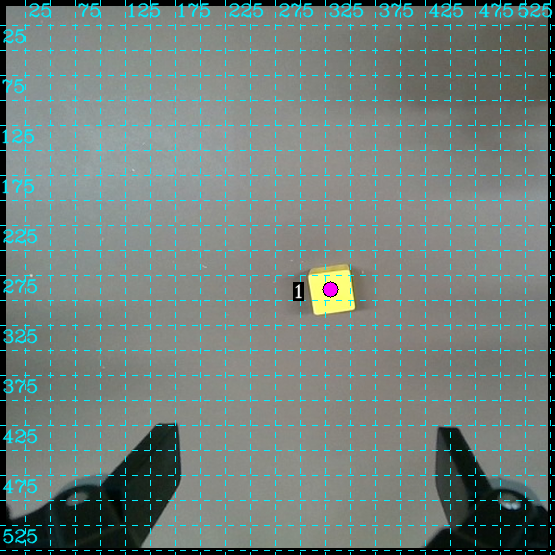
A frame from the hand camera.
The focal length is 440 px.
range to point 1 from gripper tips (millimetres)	352
